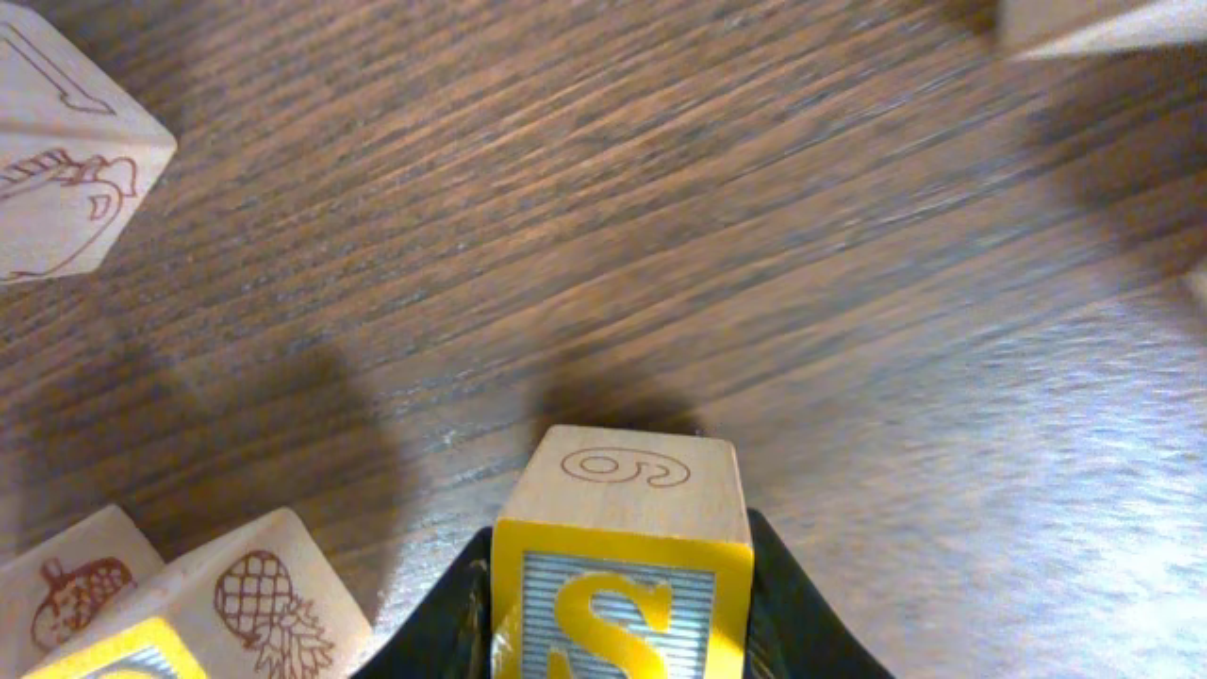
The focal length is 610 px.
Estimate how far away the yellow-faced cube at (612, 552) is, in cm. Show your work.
Actual size: about 3.1 cm
Edges: (493, 552), (751, 552)
Apparent size = 751 - 493 = 258 px
Distance from the camera = focal length * actual size / apparent size = 610 * 3.1 / 258 = 7.3 cm
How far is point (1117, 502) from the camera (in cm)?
9.7
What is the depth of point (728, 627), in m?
0.07
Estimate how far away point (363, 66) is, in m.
0.09
